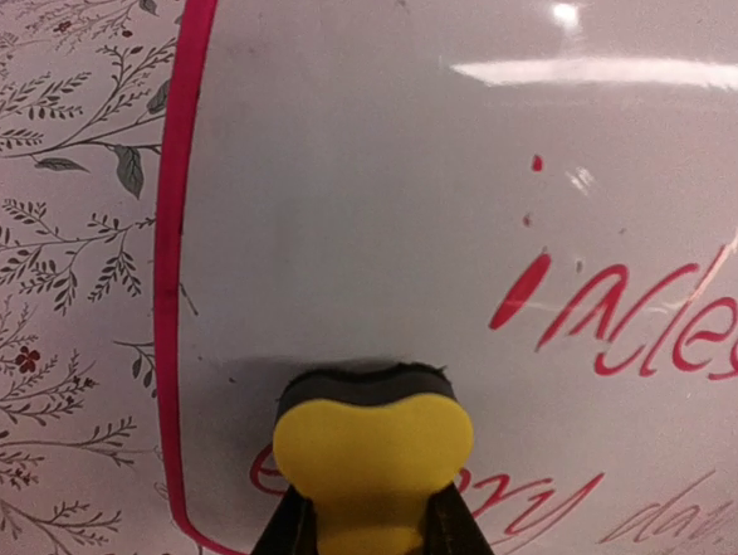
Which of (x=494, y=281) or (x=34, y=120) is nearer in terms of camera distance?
(x=494, y=281)

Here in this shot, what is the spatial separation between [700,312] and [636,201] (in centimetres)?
3.6

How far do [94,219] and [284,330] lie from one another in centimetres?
16.6

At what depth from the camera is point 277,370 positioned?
0.096 metres

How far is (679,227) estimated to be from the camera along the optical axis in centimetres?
7.7

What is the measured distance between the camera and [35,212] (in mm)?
186

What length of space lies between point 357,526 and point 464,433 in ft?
0.096

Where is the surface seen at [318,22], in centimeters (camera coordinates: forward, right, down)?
(6.7, -0.9, -4.6)

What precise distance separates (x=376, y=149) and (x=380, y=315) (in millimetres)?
34

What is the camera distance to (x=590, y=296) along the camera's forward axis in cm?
8.3

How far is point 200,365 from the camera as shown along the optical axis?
9.6cm

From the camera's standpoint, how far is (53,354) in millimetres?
167

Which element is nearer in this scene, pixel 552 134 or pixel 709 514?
pixel 552 134

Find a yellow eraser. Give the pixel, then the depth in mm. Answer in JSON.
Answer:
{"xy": [374, 447], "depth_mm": 75}

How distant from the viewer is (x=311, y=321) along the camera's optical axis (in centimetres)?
9.0

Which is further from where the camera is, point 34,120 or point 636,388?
point 34,120

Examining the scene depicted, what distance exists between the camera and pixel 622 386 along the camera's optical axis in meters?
0.093

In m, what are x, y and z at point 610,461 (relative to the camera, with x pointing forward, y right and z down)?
(0.106, 0.072, 0.055)
